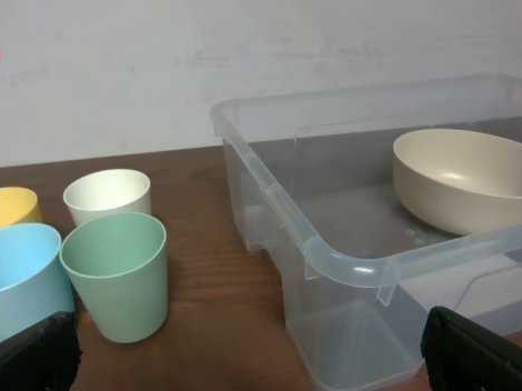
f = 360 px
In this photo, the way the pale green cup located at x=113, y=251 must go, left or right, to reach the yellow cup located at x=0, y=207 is left.
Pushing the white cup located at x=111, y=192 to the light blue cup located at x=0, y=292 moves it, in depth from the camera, closer
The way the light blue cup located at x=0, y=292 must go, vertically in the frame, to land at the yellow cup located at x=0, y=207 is up.
